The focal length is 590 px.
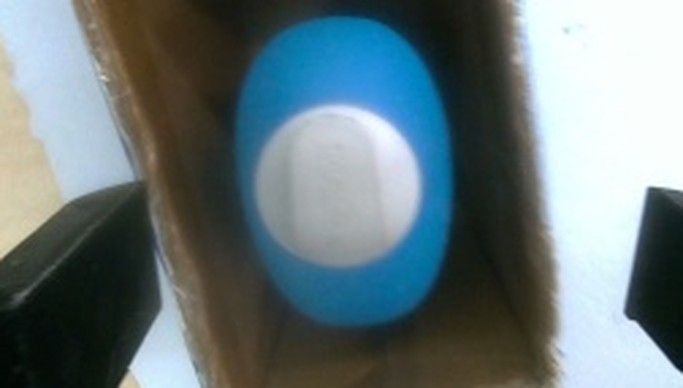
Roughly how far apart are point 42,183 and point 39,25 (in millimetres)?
89

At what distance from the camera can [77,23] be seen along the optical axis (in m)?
0.30

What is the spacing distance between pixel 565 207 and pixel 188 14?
8.36 inches

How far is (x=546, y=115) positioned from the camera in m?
0.30

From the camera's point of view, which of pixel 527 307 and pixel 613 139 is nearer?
pixel 527 307

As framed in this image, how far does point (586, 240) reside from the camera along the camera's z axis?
0.31 meters

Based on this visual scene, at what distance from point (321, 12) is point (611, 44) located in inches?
5.61

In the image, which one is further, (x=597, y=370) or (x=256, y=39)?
(x=597, y=370)

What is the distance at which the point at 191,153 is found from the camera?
6.93 inches

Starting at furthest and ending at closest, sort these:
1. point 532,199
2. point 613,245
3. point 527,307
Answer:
point 613,245 > point 527,307 > point 532,199

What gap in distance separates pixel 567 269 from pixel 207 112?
216mm

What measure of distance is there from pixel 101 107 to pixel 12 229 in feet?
0.34

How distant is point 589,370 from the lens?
1.097ft

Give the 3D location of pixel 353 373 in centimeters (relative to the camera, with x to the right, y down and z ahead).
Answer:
(0.4, 5.6, 18.3)

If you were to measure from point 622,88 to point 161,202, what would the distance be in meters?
0.24

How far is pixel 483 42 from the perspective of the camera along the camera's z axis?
16.0 cm

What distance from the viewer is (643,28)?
28.5 cm

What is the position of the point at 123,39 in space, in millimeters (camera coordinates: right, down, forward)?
(-55, -39, 146)

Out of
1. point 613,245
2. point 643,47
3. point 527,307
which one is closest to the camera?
point 527,307

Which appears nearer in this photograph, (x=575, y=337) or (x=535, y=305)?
(x=535, y=305)

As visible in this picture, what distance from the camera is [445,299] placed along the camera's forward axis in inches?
8.03

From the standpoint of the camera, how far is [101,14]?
0.449 feet

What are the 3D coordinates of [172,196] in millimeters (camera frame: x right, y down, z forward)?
(-45, 1, 154)
